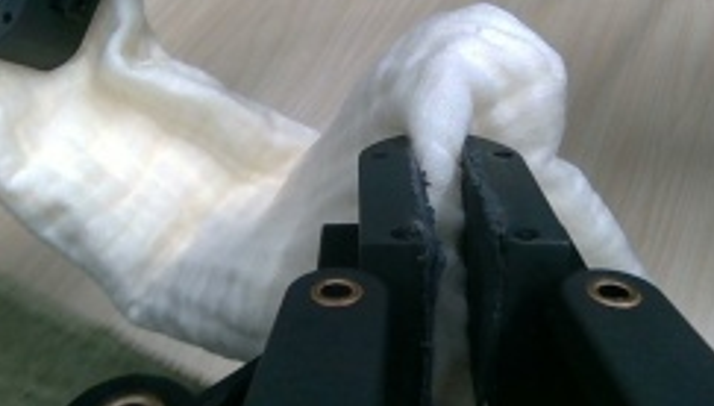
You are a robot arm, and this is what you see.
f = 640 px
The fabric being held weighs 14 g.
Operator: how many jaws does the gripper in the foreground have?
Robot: It has two jaws.
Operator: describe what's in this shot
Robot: A black gripper is pinching a crumpled white cloth over a light wood-grain surface, with a bit of green material at bottom left and another dark part at top left.
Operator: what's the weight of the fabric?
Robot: 14 g
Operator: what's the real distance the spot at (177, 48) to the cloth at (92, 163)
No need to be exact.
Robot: 316 millimeters
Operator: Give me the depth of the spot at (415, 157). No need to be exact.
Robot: 103 millimeters
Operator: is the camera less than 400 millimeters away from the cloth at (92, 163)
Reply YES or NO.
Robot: YES
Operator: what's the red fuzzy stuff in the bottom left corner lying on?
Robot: It's green, not red, and on a wood-grain surface.
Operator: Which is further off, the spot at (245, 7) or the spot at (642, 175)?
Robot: The spot at (245, 7)
